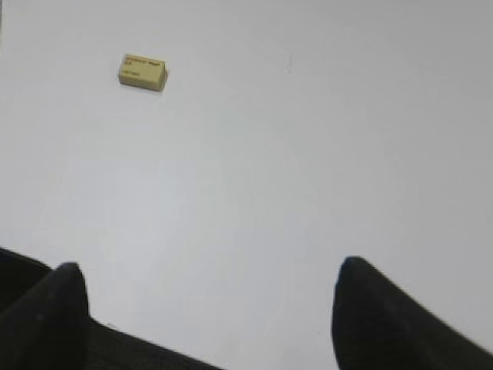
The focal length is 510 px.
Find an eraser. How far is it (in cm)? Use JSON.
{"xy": [140, 72], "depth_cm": 38.1}
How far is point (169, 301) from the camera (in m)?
0.319
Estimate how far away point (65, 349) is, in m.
0.104
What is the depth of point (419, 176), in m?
0.355
